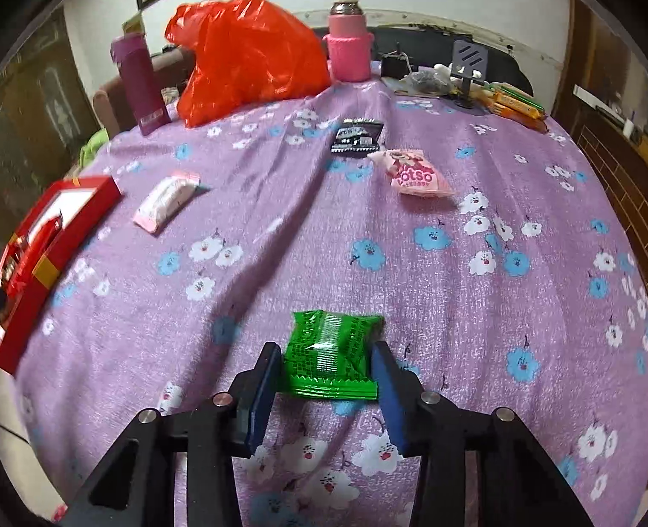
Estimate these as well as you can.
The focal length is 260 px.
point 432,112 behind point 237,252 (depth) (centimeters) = 13.0
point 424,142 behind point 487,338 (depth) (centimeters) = 12.6
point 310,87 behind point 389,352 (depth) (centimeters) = 23.5
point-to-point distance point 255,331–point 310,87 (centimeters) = 37.3
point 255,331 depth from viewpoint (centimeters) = 13.4
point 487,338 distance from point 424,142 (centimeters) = 21.3
